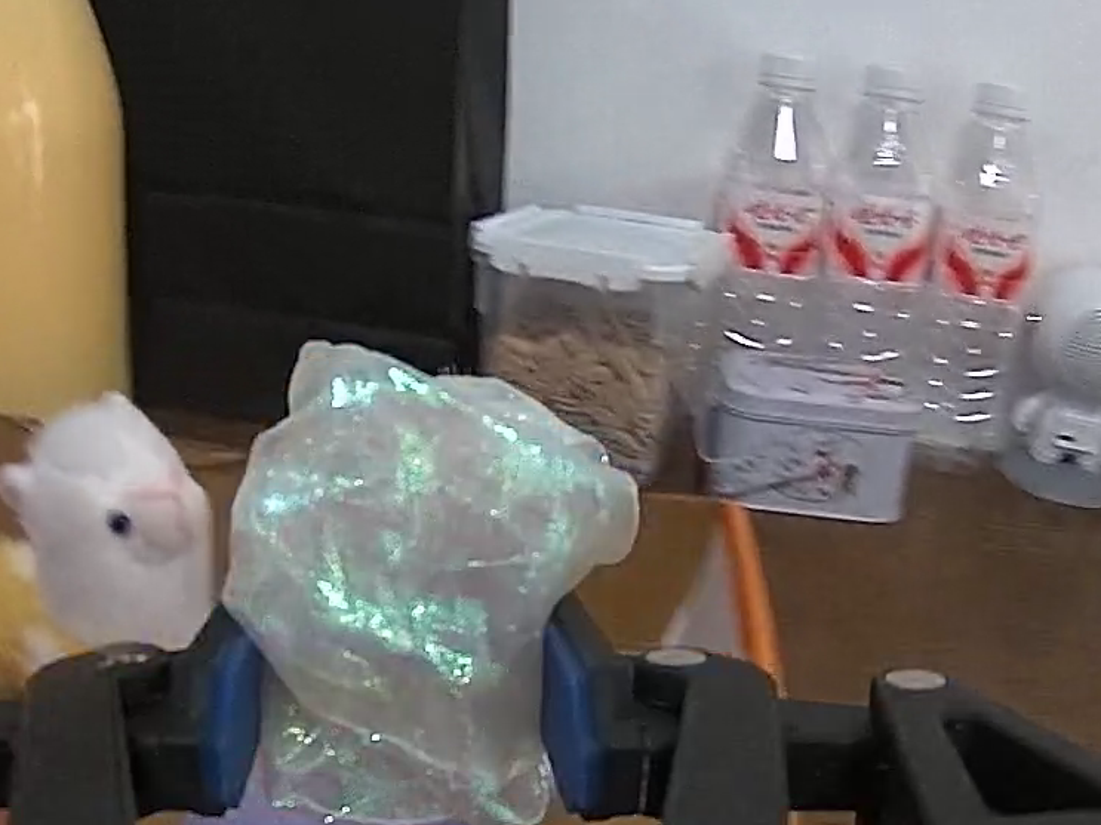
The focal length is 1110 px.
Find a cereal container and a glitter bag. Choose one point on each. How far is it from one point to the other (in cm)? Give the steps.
Cereal container: at (593, 302), depth ≈ 54.1 cm
Glitter bag: at (412, 523), depth ≈ 12.3 cm
Gap in the image plane ≈ 10.1 cm
Depth gap = 54.1 - 12.3 = 41.8 cm
Total distance = sqrt(gap in the image plane^2 + depth gap^2) = sqrt(10.1^2 + 41.8^2) = 43.0 cm
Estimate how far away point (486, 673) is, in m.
0.121
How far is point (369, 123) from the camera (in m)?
0.571
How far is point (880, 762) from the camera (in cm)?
8.3
